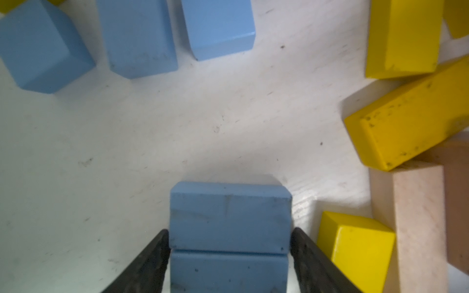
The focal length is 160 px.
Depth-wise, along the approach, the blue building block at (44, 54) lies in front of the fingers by 2 cm.
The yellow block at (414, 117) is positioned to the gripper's right.
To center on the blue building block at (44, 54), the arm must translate left.
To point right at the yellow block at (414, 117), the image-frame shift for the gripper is up.
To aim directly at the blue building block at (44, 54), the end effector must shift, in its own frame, up.
